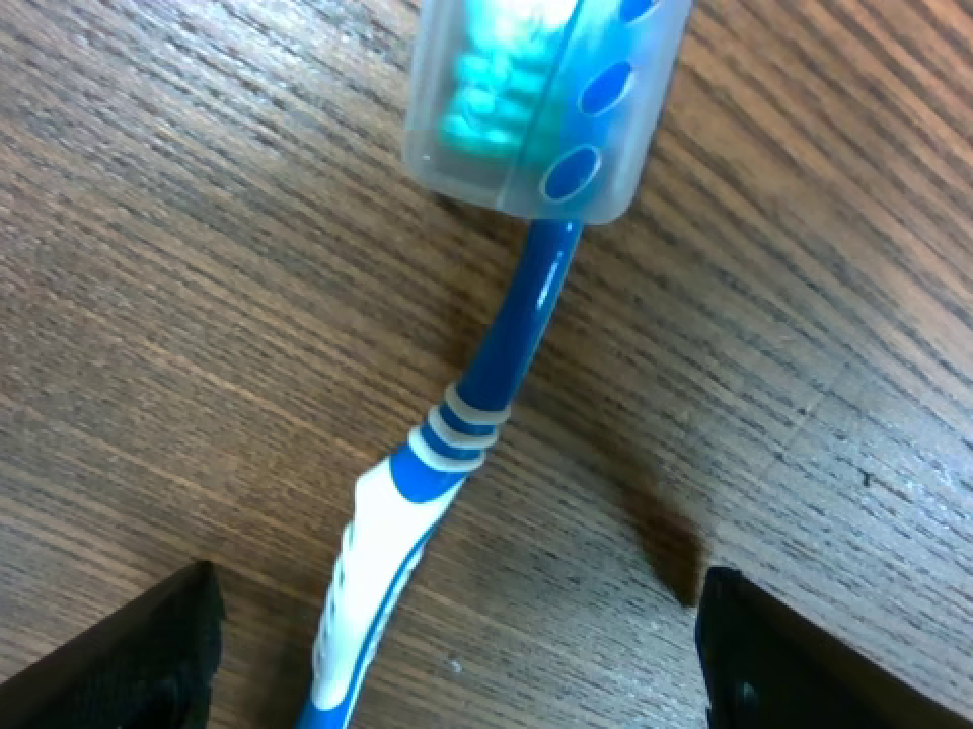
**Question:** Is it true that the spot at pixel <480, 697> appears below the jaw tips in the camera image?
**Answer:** Yes.

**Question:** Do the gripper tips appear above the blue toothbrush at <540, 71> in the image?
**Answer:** No.

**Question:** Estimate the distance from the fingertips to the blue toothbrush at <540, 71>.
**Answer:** I estimate 7.0 cm.

